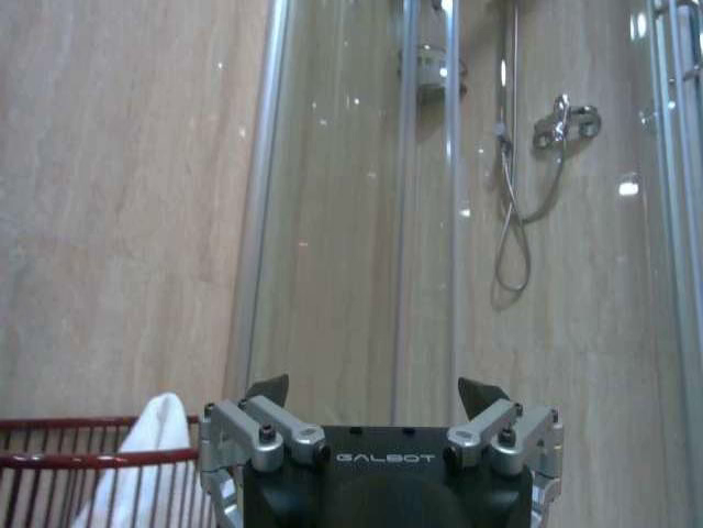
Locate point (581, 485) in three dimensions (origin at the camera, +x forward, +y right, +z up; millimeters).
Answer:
(1090, 681, -500)

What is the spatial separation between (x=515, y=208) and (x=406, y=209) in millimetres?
898

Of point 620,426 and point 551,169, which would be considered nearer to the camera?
point 620,426

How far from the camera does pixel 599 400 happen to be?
110.8 cm

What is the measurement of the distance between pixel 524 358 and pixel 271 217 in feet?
3.084

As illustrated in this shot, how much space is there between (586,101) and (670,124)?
0.286m

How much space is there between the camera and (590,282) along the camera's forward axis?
1186 mm

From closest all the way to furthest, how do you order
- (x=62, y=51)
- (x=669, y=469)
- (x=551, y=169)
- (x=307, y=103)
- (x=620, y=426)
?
(x=62, y=51) → (x=307, y=103) → (x=669, y=469) → (x=620, y=426) → (x=551, y=169)

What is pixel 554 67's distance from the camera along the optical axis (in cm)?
139.0

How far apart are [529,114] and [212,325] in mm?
1302

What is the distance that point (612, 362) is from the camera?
1.111 meters

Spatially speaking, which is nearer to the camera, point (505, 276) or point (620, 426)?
point (620, 426)

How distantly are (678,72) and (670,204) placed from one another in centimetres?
30.0

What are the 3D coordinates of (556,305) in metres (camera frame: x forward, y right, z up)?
(1.225, 0.677, -0.096)

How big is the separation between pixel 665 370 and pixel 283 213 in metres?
1.099

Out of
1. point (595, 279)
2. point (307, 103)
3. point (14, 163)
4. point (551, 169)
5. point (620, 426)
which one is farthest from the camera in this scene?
point (551, 169)

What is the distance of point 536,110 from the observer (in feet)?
4.581

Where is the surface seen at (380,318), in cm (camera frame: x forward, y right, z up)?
(62.6, 3.8, -6.6)

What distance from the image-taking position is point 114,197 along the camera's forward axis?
1.968 ft

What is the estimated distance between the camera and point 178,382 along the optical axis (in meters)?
0.669

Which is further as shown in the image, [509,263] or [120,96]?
[509,263]

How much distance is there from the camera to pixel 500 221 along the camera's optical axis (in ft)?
4.538

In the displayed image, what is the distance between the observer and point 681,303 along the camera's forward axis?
38.85 inches
